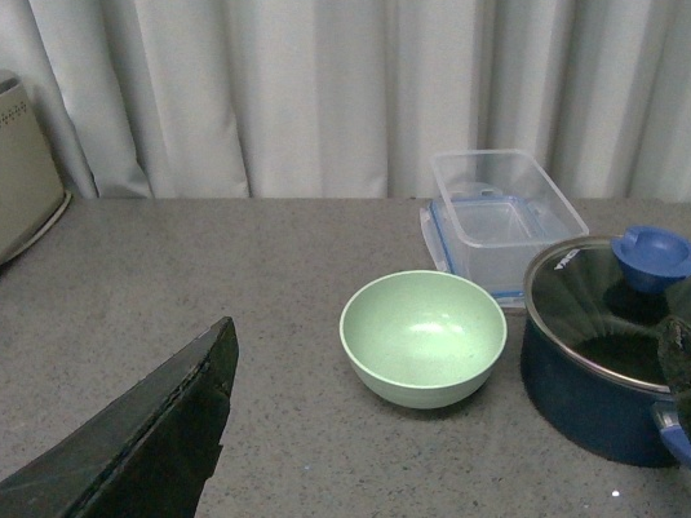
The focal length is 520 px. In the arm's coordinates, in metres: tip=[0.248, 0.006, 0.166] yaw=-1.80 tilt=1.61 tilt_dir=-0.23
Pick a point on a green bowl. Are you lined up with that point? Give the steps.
Green bowl: at (424, 339)
Where the gripper would land if lowered vertically: below the image
Offset right in the image ≈ 0.010 m
Offset up in the image ≈ 0.280 m
Image right, in the arm's axes = (cos(yaw), sin(yaw)) = (cos(-1.80), sin(-1.80)) = (-0.227, -0.974)
Image up, in the arm's axes = (-sin(yaw), cos(yaw)) = (0.974, -0.227)
Move = offset right * image right + offset up * image up = 0.010 * (-0.227, -0.974) + 0.280 * (0.974, -0.227) = (0.270, -0.073) m
Goal = tip + move = (0.248, 0.006) + (0.270, -0.073) = (0.518, -0.067) m
Distance to move = sqrt(0.270^2 + (-0.073)^2) = 0.280 m
Lined up (within 0.02 m)? 0.280 >= 0.02, so no
